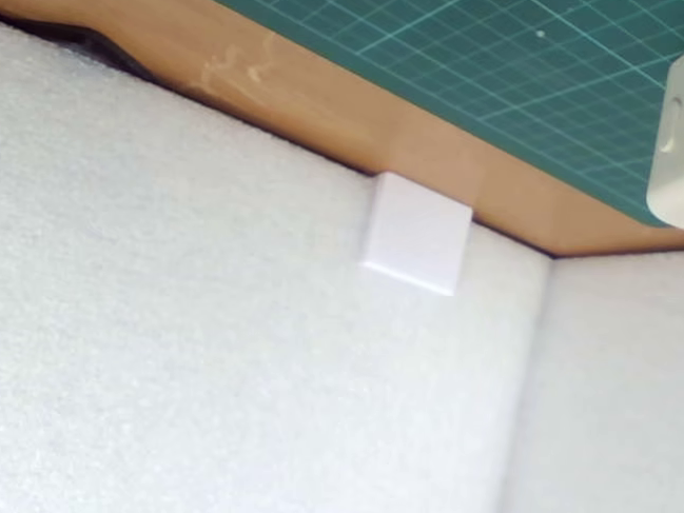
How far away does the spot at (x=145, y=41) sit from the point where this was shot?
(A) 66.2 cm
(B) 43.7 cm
B
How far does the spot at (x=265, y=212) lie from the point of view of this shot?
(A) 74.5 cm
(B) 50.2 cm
B
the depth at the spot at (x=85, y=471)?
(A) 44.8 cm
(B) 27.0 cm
A
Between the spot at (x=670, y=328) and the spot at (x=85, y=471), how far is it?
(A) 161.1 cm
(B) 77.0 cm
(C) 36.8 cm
C
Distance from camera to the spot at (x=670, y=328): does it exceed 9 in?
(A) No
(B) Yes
B
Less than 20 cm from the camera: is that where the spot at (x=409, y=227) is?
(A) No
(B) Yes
A
